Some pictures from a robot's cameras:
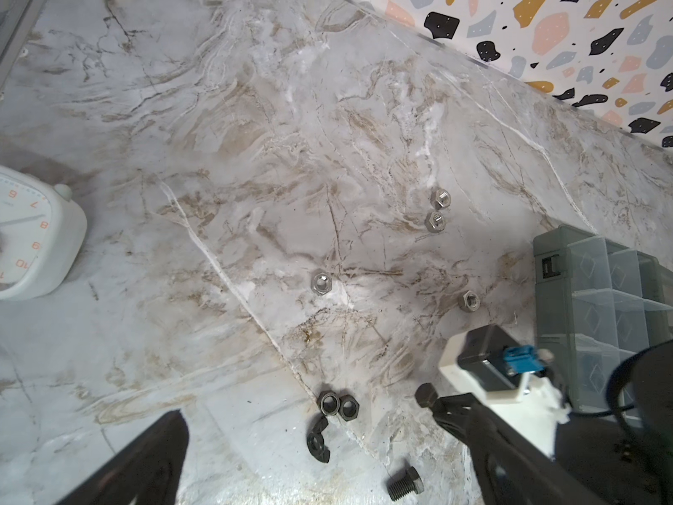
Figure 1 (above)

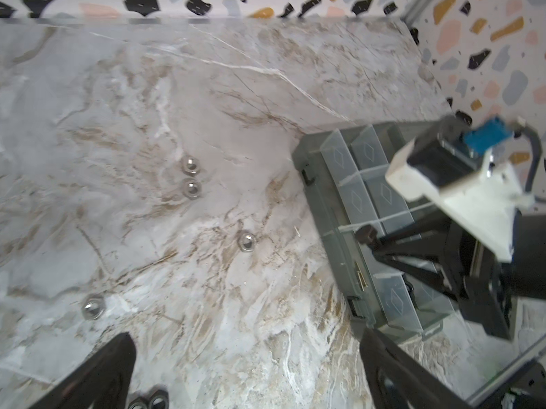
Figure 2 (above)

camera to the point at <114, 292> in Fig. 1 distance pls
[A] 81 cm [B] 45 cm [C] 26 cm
[C]

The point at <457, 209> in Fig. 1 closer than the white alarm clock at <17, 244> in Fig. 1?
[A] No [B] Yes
[A]

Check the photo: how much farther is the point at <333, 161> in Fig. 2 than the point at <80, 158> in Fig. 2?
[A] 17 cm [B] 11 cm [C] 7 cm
[B]

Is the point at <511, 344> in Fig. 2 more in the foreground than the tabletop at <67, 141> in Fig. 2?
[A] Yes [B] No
[B]

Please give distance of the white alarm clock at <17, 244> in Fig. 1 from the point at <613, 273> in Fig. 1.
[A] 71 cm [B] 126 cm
[A]

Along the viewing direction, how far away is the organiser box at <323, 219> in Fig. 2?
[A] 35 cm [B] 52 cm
[A]

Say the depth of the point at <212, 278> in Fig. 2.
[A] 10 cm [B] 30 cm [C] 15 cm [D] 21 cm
[B]

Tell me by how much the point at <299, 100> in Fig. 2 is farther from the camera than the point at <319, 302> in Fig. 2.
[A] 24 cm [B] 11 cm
[B]

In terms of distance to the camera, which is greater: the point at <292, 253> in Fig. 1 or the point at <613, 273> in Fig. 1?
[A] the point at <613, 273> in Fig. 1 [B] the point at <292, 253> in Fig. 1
[A]

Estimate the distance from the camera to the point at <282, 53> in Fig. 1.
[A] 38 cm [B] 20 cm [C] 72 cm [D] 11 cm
[A]

